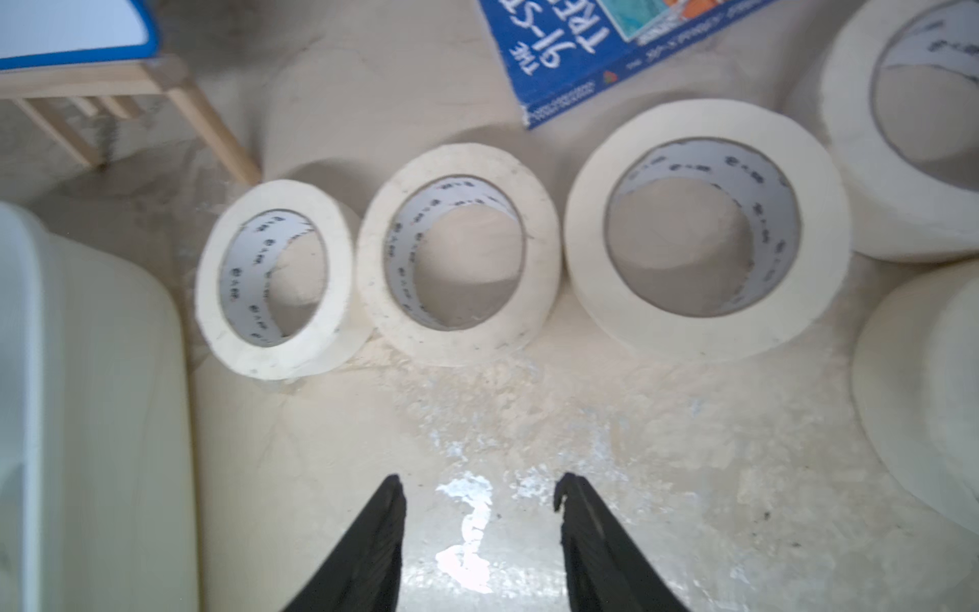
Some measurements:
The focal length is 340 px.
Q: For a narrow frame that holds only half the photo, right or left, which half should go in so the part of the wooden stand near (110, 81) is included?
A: left
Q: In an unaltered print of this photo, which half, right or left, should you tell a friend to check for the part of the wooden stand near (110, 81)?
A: left
